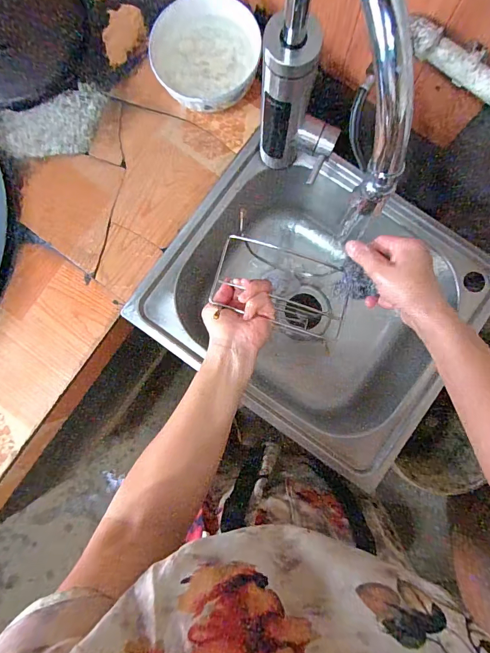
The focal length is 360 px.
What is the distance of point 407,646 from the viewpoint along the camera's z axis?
198 millimetres

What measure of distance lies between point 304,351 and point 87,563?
1.575 ft

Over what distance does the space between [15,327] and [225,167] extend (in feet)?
1.310

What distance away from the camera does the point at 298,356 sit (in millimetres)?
683

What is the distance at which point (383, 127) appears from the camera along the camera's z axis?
227 millimetres

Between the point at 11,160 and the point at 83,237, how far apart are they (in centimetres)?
16.2

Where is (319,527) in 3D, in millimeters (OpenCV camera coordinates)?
(85, 226, 403)

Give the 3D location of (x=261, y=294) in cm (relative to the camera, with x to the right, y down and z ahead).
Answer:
(2.2, -4.0, 44.7)

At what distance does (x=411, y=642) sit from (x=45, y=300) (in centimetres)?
57.7

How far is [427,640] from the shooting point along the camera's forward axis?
196 millimetres

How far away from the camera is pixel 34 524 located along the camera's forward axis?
129.0 centimetres

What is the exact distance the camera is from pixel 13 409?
0.556 m

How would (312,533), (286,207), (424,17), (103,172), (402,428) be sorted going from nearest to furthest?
(312,533) → (424,17) → (402,428) → (103,172) → (286,207)

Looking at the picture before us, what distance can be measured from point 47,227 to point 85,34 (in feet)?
1.000

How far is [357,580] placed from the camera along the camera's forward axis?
0.235 metres

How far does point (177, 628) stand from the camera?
0.206 metres

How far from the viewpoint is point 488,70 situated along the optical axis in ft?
1.253

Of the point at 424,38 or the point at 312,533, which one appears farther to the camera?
the point at 424,38

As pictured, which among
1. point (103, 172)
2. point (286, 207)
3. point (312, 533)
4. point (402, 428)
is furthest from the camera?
point (286, 207)

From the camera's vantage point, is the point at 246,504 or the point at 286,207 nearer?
the point at 246,504

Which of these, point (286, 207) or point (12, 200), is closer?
point (12, 200)

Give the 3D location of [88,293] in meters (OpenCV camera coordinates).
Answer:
(-0.238, -0.050, 0.557)

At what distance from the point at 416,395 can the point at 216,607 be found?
40.3 cm
